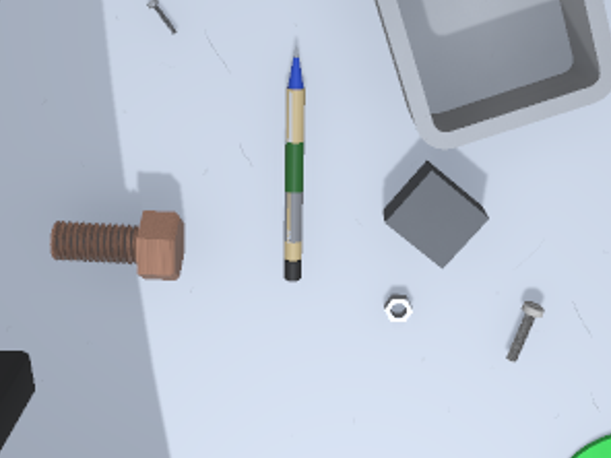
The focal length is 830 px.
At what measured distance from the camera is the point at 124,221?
427 mm

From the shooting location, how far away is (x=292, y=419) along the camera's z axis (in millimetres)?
461

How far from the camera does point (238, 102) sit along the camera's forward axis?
15.97 inches

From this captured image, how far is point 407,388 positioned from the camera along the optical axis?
45.2cm

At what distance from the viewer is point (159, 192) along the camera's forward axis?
42.2cm

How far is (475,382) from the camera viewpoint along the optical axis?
1.476ft

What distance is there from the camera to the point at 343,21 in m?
0.392

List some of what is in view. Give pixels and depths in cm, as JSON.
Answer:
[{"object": "pen", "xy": [294, 172], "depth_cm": 40.6}, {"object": "bolt", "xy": [155, 7], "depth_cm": 38.9}, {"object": "tray", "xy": [492, 5], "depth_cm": 38.4}, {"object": "block", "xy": [434, 215], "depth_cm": 39.9}, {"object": "nut", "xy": [393, 314], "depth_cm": 43.4}]
